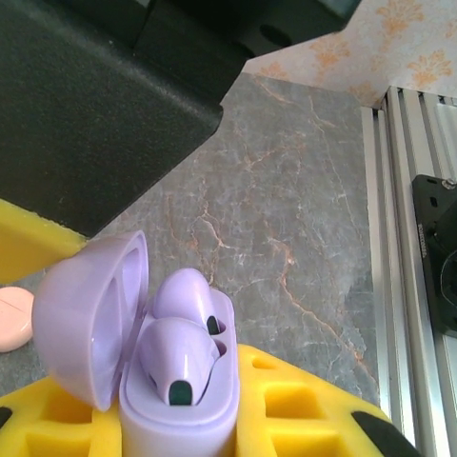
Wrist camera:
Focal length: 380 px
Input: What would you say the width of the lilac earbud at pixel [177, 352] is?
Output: The estimated width of the lilac earbud at pixel [177, 352] is 13 mm.
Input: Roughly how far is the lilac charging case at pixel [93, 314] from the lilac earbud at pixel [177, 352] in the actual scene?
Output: Measured point to point, the lilac charging case at pixel [93, 314] and the lilac earbud at pixel [177, 352] are 15 mm apart.
